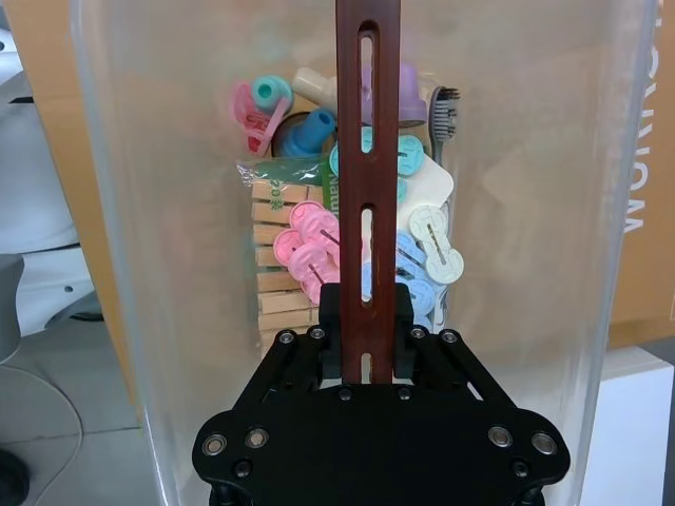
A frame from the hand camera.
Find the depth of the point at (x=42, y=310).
Around 60.5 centimetres
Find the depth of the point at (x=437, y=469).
Around 10.0 centimetres
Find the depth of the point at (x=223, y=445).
Around 10.8 centimetres
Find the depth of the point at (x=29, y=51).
Around 30.1 centimetres
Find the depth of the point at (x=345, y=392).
Around 12.5 centimetres
